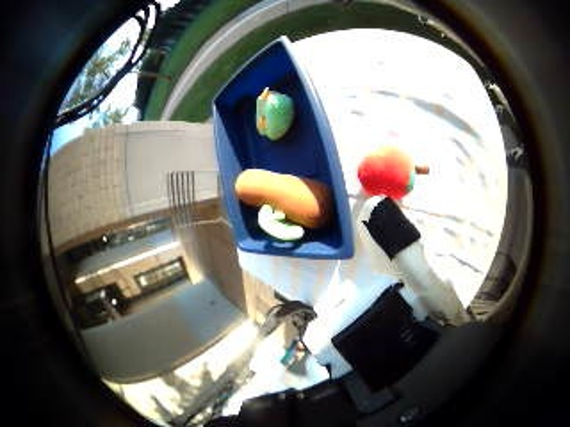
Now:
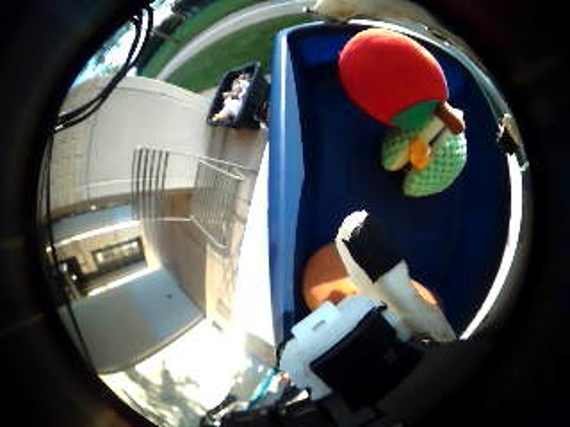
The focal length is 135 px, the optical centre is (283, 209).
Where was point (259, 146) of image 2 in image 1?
hidden
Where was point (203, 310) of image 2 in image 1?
[245, 310]
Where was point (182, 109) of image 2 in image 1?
[195, 138]
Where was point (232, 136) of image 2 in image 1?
hidden
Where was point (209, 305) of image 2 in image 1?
[249, 304]
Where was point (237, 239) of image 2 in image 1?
hidden
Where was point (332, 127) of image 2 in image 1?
[251, 127]
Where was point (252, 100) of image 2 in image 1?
hidden
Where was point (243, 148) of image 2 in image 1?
hidden
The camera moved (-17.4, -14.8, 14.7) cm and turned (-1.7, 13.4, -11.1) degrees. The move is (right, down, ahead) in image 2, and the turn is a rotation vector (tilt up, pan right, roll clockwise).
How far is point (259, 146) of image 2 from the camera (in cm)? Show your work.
Same point in image 1: hidden, so can't triangulate
Depth ≈ 106.0 cm
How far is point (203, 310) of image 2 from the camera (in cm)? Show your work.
Same point in image 1: (245, 310)
Lens distortion: too large to triangulate
Depth ≈ 217.9 cm
